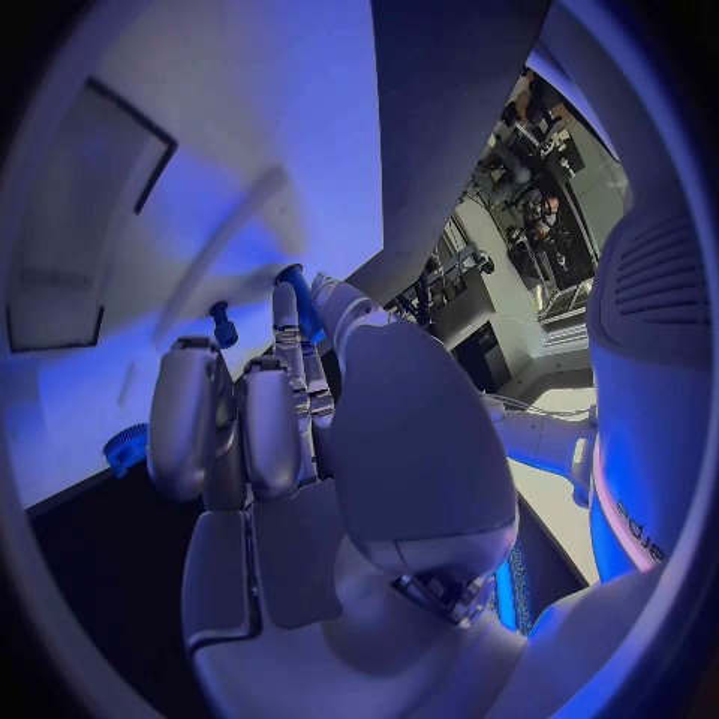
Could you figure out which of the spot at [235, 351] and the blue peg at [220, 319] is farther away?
spot at [235, 351]
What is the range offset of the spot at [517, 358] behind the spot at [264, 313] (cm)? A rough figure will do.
243
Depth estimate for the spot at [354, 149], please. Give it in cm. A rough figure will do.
8
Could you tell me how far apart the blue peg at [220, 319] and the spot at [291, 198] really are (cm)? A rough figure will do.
7
